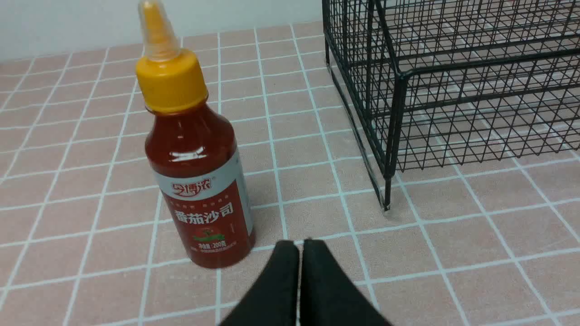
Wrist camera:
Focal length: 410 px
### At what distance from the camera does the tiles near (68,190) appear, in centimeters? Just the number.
35.1

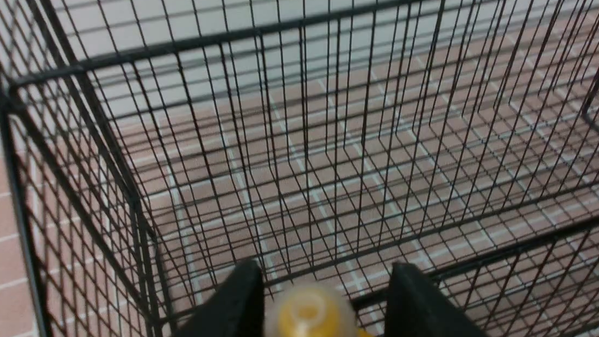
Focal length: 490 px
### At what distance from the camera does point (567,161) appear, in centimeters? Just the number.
39.5

